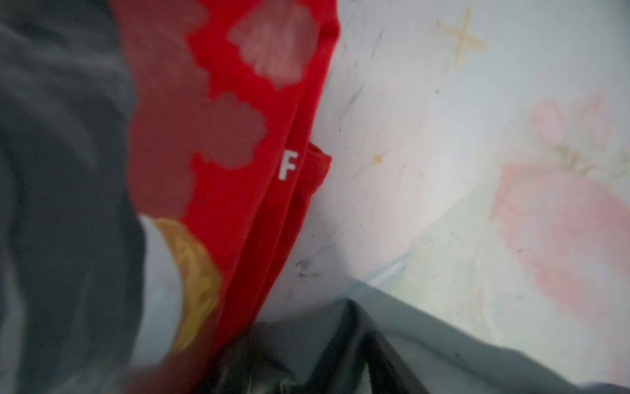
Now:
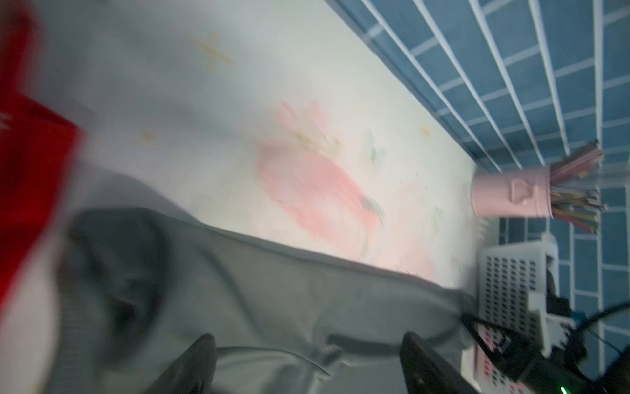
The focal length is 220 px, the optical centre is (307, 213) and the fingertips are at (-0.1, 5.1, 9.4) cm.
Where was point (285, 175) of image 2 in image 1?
[531, 212]
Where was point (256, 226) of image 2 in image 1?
[481, 284]
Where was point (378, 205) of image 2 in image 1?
out of view
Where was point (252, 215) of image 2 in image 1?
[478, 268]
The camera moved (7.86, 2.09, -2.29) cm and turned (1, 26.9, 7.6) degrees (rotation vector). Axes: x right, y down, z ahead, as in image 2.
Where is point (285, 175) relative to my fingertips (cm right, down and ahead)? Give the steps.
In image 1: (531, 212)
Lens distortion: small
With the camera's turn undone = (531, 212) rotated by (-1, -26.9, -7.6) degrees = (380, 200)
Disparity in x = 380 − 285 = 95 px
Pixels from centre = 380 − 307 = 73 px
Depth = (focal length × move right − pixels from centre × move ahead) ÷ disparity = (220 × 7.86 − 73 × (-2.29)) ÷ 95 = (1729.2 − (-167.17)) ÷ 95 = 1896.37 ÷ 95 = 20.0 cm
Right of the camera ≈ -2.0 cm
Down from the camera ≈ -3.2 cm
Offset = (right, down, depth) − fingertips = (-2.0, -3.2, 20.0) − (-0.1, 5.1, 9.4) = (-1.9, -8.3, 10.6) cm
Is that point where the fingertips would close? no
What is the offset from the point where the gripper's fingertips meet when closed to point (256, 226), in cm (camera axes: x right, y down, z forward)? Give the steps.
In image 1: (481, 284)
Lens distortion: small
With the camera's turn undone = (481, 284) rotated by (-1, -26.9, -7.6) degrees = (358, 260)
Disparity in x = 358 − 256 = 102 px
Pixels from centre = 358 − 307 = 51 px
Depth = (focal length × move right − pixels from centre × move ahead) ÷ disparity = (220 × 7.86 − 51 × (-2.29)) ÷ 102 = (1729.2 − (-116.79)) ÷ 102 = 1845.99 ÷ 102 = 18.1 cm
Right of the camera = (x − centre x) × depth ÷ focal length = (256 − 307) × 18.1 ÷ 220 = -4.2 cm
Down from the camera = (y − centre y) × depth ÷ focal length = (226 − 213) × 18.1 ÷ 220 = 1.1 cm
Offset = (right, down, depth) − fingertips = (-4.2, 1.1, 18.1) − (-0.1, 5.1, 9.4) = (-4.1, -4.0, 8.7) cm
Is that point where the fingertips would close? no
